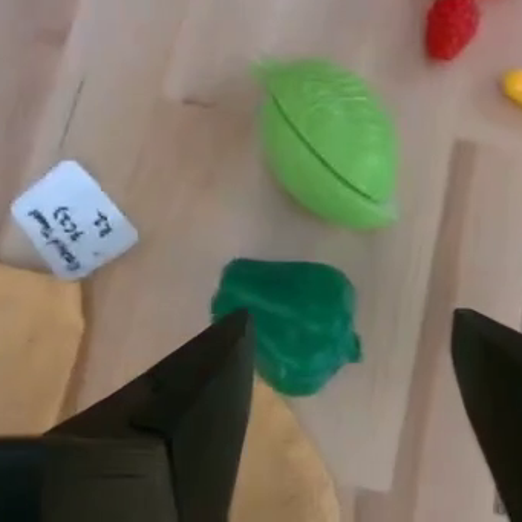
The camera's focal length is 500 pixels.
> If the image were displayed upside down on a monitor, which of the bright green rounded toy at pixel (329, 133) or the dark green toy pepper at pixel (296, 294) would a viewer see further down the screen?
The bright green rounded toy.
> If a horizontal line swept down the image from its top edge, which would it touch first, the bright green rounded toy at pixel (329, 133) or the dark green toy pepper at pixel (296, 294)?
The bright green rounded toy.
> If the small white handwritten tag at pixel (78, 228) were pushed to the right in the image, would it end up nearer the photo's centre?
Yes.
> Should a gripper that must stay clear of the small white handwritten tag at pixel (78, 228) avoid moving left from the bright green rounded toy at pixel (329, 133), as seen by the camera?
Yes.
